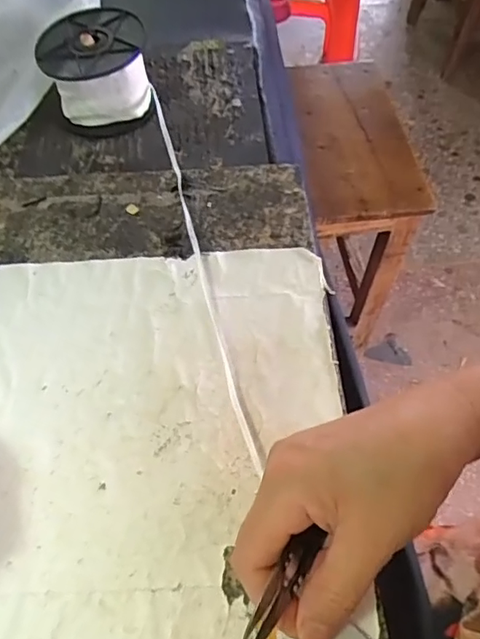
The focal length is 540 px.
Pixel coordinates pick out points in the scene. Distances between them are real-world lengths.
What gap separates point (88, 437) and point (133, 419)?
29 millimetres

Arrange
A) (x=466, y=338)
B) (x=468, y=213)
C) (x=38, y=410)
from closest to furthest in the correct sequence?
(x=38, y=410) → (x=466, y=338) → (x=468, y=213)

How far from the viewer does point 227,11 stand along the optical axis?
0.620 meters

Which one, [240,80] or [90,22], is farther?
[240,80]

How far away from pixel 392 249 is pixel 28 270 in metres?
0.615

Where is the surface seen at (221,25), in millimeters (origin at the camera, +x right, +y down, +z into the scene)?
(-21, -320, 609)

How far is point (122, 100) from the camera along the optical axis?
0.463m

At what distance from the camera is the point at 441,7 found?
6.267 ft

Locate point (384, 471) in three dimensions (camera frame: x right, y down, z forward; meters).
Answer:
(0.062, 0.066, 0.230)

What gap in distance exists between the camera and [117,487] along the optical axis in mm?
307

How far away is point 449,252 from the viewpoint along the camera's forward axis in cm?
140.2

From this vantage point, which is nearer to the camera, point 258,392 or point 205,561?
point 205,561

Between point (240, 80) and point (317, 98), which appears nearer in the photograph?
point (240, 80)

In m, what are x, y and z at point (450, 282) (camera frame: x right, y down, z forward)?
(0.510, -0.087, 1.334)

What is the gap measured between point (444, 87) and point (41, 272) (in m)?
1.765

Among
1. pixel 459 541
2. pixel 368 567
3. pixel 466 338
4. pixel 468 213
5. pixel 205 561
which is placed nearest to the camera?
pixel 368 567

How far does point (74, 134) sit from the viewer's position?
48.1 centimetres

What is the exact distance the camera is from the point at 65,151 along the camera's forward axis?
1.529 ft

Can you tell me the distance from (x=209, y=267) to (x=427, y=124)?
1.509m

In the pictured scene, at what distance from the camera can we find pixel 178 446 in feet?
1.056

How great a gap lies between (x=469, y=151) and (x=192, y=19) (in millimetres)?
1208

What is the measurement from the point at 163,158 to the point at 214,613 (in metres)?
0.350

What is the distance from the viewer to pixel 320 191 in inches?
30.12
